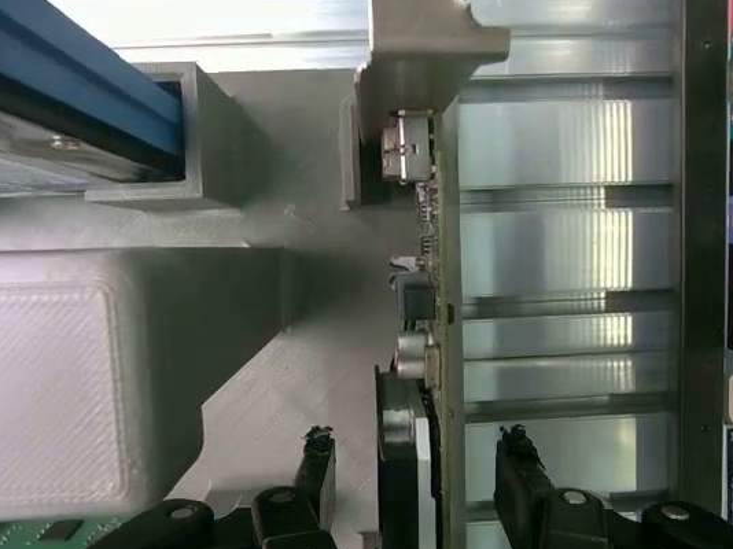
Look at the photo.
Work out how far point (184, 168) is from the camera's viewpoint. Around 6.3 inches.
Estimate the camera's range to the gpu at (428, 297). It's roughly 4.7 inches from the lens.
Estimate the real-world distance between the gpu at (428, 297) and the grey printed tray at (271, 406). 4.0 inches
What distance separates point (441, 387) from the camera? It's roughly 4.7 inches from the lens.
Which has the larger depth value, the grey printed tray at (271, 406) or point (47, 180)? the grey printed tray at (271, 406)
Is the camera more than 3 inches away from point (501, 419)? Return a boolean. True
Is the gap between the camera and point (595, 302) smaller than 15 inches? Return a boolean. True
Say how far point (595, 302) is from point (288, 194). Just about 4.7 inches.
